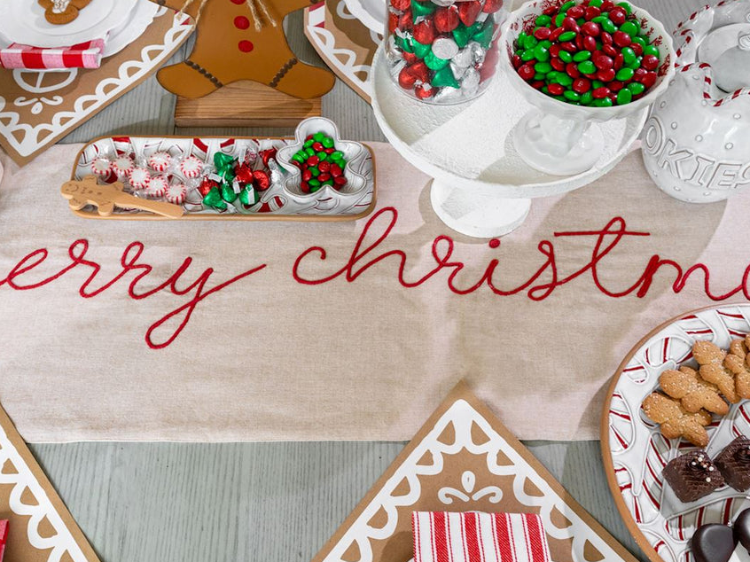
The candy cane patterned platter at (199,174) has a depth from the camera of 89.3 centimeters.
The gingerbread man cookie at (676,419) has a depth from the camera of 74.0 centimeters.
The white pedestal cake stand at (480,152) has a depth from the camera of 80.5 centimeters.
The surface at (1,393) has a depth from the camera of 79.7 centimeters.
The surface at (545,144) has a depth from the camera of 79.2 centimeters.
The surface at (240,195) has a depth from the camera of 87.2 centimeters.
